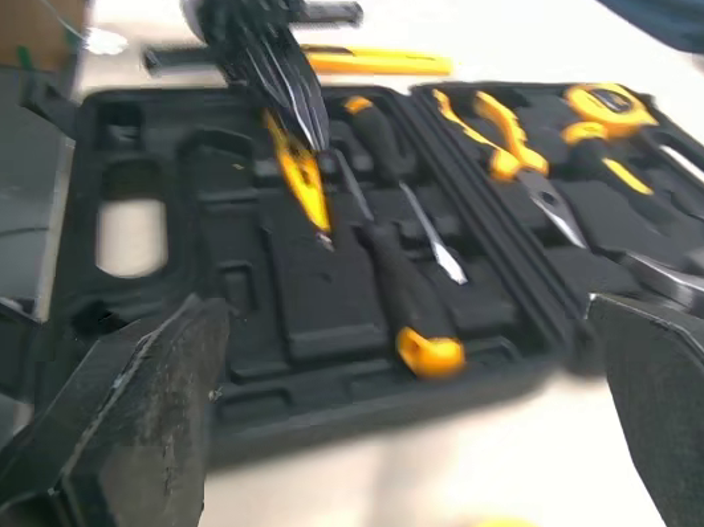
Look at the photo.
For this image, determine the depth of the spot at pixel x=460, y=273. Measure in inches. around 9.2 in
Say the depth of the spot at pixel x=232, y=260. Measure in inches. around 9.3 in
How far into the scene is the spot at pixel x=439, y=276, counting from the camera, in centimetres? around 23.2 cm
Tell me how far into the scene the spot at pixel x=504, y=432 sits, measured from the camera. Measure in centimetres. around 19.9 cm
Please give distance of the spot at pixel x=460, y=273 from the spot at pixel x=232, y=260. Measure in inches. around 4.0 in
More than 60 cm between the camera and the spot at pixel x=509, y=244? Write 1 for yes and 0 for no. 0
